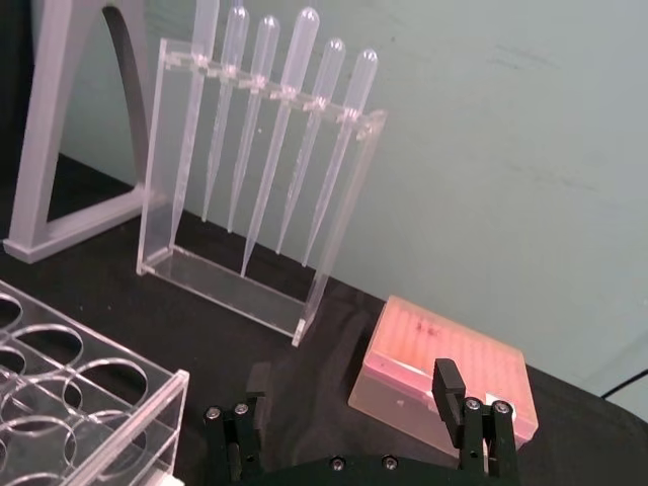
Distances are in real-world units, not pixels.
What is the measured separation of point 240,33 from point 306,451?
274 mm

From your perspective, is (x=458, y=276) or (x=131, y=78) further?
(x=458, y=276)

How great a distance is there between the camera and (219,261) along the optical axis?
0.394m

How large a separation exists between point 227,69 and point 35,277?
0.712 feet

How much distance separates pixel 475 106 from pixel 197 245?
1.458ft

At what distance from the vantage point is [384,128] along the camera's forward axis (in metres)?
0.639

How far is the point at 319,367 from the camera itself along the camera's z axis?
312mm

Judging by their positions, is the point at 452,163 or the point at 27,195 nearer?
the point at 27,195

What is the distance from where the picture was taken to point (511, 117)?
0.576 metres

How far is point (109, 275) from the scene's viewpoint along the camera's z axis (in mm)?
333

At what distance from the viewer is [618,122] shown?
538mm

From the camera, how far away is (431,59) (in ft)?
1.904

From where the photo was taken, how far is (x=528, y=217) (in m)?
0.618

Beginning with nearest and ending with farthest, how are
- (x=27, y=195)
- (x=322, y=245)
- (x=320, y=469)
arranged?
(x=320, y=469), (x=27, y=195), (x=322, y=245)

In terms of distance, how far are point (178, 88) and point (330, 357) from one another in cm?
23.5

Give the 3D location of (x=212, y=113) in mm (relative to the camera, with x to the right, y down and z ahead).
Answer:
(-204, -240, 732)

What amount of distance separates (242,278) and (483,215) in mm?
434

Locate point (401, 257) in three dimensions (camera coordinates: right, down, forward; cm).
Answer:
(13.9, 2.4, 70.6)

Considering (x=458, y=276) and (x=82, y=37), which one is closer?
(x=82, y=37)

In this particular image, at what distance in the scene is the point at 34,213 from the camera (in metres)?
0.302

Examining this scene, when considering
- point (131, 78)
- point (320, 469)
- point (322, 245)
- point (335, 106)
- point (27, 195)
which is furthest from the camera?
point (322, 245)

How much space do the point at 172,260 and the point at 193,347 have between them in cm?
9.9

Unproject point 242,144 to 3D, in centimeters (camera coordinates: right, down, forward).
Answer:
(-5.9, -7.3, 29.3)
